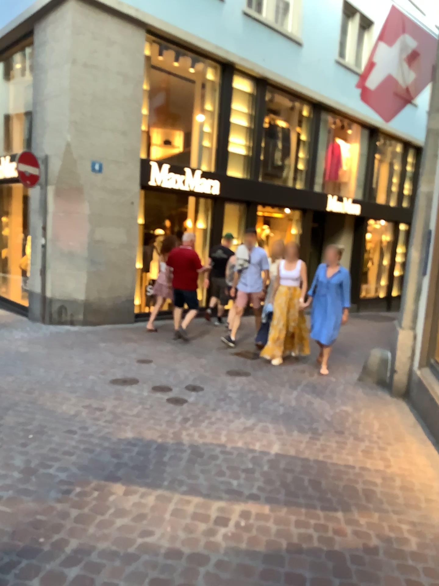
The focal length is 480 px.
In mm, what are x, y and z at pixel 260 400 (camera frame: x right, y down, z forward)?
(392, 1063, 4465)

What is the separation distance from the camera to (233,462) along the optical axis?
3.05m

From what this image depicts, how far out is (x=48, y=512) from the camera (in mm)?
2309

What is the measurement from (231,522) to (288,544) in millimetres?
306

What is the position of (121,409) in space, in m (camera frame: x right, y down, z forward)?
(-0.79, 1.00, 3.88)

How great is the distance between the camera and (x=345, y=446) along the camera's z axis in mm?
3457

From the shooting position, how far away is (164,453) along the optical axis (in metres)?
3.11

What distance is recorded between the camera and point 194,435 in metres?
3.48

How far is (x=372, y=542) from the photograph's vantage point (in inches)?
88.7

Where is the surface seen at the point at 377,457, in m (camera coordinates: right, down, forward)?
(1.09, 1.17, 3.29)

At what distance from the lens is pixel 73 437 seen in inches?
128

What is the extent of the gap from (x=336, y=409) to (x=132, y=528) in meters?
2.55

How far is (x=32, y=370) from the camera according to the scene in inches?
189

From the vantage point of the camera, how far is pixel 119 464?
2.90 m

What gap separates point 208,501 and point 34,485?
0.93 m
